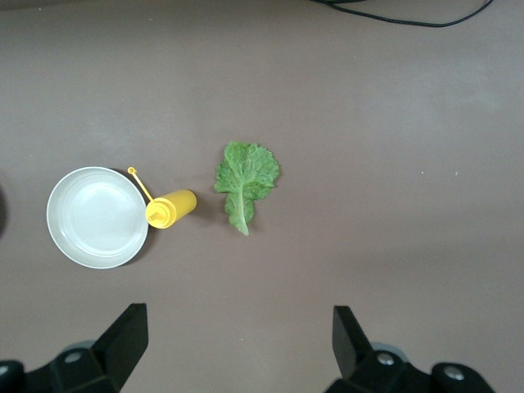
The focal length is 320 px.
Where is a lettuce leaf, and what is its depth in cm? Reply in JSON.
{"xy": [248, 171], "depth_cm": 58.9}
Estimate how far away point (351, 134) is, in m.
0.594
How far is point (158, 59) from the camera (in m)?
0.588
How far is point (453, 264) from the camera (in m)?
0.616
